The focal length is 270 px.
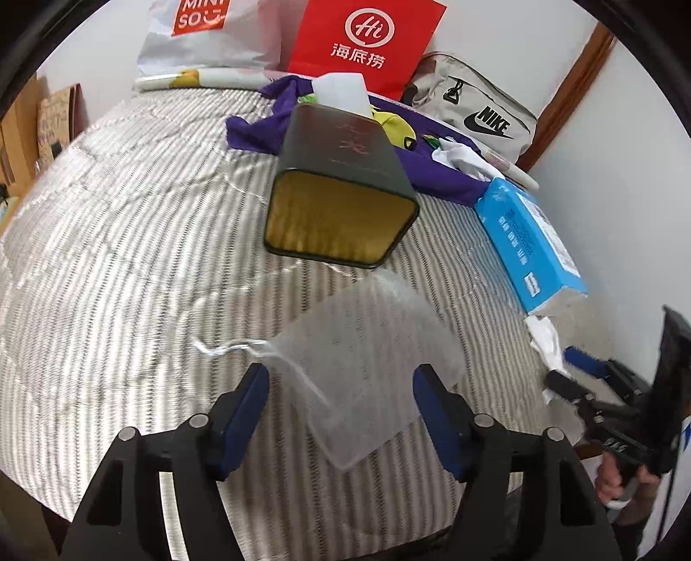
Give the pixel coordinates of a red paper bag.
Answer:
[367,43]

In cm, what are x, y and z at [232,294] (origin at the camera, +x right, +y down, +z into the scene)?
(-6.0, -0.3, 13.8)

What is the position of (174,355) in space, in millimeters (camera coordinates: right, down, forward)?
(-82, 28, 111)

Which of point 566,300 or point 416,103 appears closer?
point 566,300

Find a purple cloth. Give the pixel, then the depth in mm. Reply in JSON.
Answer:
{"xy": [436, 168], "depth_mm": 240}

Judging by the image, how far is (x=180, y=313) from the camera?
0.122 m

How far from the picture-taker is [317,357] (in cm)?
13.7

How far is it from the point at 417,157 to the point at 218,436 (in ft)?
0.888

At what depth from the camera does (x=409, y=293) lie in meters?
0.182

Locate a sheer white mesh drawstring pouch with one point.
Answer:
(367,358)

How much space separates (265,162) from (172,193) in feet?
0.293

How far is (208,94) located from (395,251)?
0.363 metres

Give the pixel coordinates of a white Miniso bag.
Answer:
(207, 34)

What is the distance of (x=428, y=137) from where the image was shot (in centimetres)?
36.9

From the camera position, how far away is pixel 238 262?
14.9cm

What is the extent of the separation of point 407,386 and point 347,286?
0.071 m

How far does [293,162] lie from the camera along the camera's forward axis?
0.114m

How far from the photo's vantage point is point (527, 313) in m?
0.220

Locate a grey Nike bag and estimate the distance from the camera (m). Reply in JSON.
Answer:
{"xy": [475, 108], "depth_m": 0.382}

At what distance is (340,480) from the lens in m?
0.107

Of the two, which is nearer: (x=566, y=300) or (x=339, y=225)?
(x=339, y=225)

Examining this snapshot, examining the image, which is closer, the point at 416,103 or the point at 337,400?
the point at 337,400
